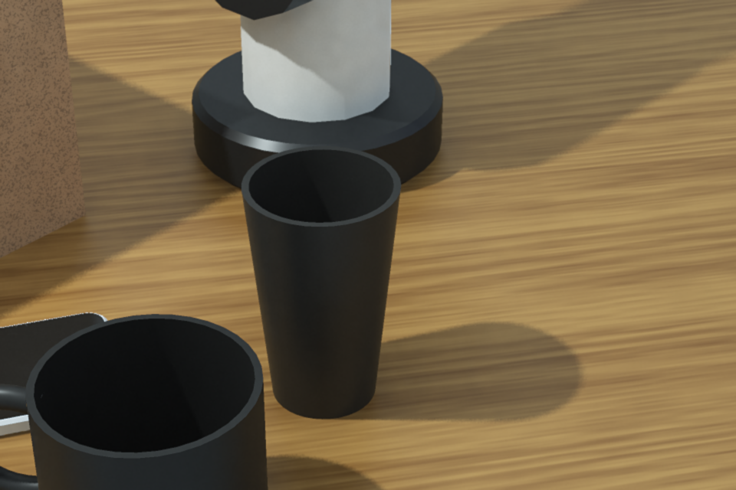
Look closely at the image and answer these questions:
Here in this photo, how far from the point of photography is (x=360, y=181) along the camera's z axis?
663mm

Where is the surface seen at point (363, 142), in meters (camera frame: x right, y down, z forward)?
(-0.002, -0.053, 0.813)

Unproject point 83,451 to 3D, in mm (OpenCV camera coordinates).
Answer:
(-98, 71, 539)

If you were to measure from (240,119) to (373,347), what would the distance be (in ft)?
0.70

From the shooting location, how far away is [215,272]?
0.77 meters

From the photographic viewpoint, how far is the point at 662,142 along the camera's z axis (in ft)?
2.90

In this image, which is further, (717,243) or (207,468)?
(717,243)

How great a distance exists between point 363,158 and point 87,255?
7.54 inches

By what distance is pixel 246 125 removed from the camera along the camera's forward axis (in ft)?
2.71

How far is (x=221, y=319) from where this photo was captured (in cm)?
73.6

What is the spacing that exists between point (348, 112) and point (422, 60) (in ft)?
0.51

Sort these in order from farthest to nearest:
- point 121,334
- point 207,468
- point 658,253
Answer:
1. point 658,253
2. point 121,334
3. point 207,468

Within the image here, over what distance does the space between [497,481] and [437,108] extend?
27.1 cm

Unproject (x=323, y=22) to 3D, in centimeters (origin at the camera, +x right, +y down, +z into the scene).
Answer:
(-2.3, -11.4, 80.0)

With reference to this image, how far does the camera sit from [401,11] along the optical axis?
103.7cm

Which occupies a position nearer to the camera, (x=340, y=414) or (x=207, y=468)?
(x=207, y=468)

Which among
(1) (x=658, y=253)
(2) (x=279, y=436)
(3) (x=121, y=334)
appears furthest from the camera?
(1) (x=658, y=253)

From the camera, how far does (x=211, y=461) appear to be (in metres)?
0.55

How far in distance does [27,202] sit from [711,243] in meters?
0.35

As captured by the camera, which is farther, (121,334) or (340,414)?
(340,414)

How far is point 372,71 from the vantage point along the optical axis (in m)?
0.83

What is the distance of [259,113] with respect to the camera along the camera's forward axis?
2.747 feet

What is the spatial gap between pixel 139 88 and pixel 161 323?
359 mm
